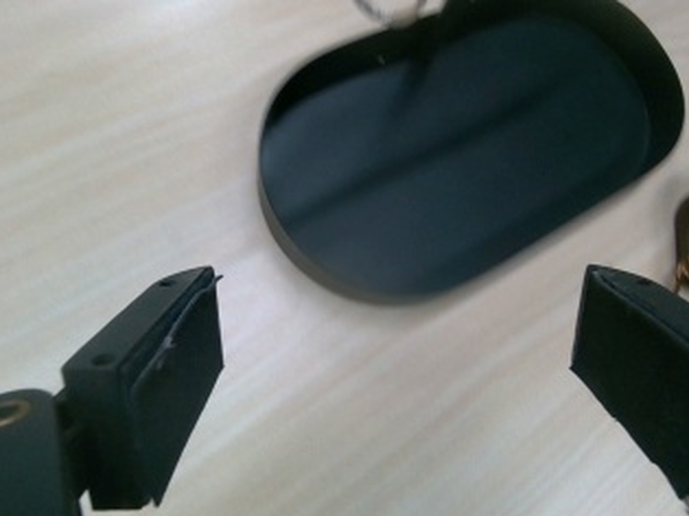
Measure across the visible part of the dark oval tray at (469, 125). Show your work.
Actual size ≈ 15.3 cm
Opposite edges: (412, 28), (522, 249)
Size in pixels = sqrt((522 - 412)^2 + (249 - 28)^2) = 247 px
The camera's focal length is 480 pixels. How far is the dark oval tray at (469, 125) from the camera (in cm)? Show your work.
Depth = focal length * actual size / size in pixels = 480 * 15.3 / 247 = 29.7 cm
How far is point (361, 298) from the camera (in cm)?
25.9
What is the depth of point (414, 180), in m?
0.286
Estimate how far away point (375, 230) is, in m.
0.272
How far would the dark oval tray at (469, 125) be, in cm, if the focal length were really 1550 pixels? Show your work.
Depth = focal length * actual size / size in pixels = 1550 * 15.3 / 247 = 96.0 cm
